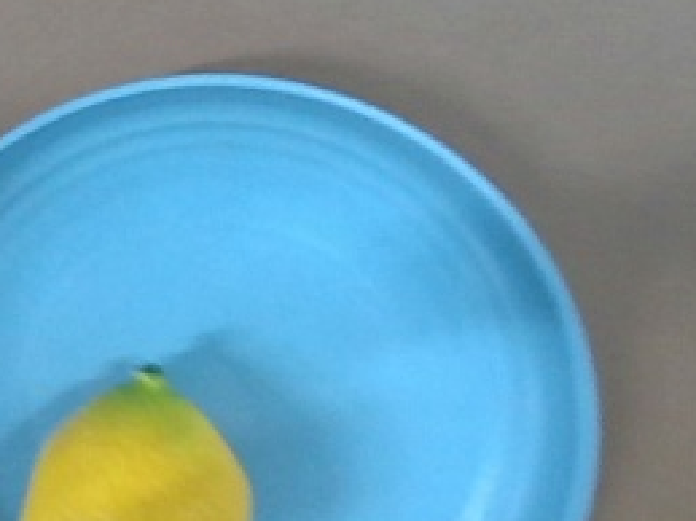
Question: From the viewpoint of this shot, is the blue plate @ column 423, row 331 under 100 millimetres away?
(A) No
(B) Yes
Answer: A

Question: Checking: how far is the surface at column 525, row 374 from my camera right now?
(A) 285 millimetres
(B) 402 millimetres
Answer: A

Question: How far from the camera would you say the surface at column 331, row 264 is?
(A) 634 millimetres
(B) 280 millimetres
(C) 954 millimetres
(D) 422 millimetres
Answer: B

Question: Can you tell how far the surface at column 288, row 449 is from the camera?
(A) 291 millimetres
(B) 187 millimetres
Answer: A

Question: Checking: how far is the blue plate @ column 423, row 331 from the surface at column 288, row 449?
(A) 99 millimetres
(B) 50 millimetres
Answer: B

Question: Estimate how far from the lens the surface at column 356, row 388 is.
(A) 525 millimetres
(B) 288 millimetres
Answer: B

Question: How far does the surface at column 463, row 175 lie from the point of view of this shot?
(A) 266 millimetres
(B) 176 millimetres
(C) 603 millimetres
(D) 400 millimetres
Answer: A

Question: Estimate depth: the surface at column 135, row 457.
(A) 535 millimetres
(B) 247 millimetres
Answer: B

